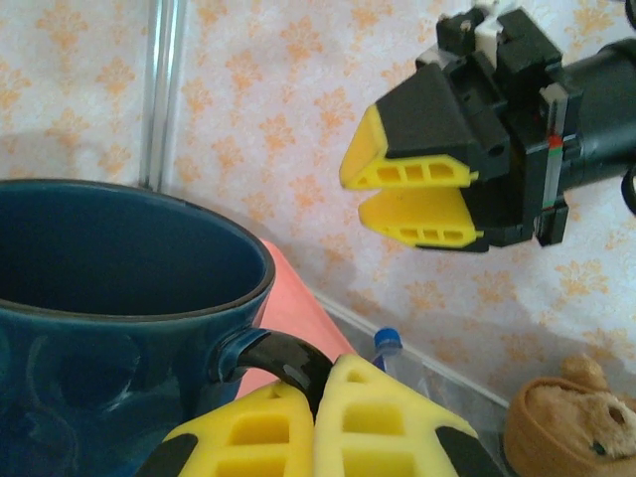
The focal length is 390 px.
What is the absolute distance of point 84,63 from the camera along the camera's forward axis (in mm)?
483

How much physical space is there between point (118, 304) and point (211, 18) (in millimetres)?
502

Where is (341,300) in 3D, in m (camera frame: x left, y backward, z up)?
(-0.044, -0.618, -0.096)

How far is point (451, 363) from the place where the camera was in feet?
1.881

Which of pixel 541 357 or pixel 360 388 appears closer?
pixel 360 388

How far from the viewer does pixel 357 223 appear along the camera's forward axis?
55.2 centimetres

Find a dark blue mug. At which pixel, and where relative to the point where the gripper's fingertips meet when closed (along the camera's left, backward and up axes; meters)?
(119, 298), offset (0.075, -0.054, 0.012)

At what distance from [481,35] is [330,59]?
0.297 m

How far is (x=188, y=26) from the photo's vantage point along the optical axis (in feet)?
1.788

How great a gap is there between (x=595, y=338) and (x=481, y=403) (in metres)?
0.161

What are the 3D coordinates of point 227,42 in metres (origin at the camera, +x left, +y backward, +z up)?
(0.117, -0.529, 0.269)

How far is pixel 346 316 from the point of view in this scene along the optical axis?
54.2 cm

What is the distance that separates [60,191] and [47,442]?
0.081 meters

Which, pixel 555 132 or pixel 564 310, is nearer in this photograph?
pixel 555 132

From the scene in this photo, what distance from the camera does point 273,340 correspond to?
0.289 feet

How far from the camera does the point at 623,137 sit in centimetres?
16.0

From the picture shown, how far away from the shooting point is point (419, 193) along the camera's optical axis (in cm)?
21.9

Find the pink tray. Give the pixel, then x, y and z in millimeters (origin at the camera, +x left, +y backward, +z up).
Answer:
(298, 313), at (18, -494, -93)

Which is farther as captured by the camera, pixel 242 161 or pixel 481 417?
pixel 242 161
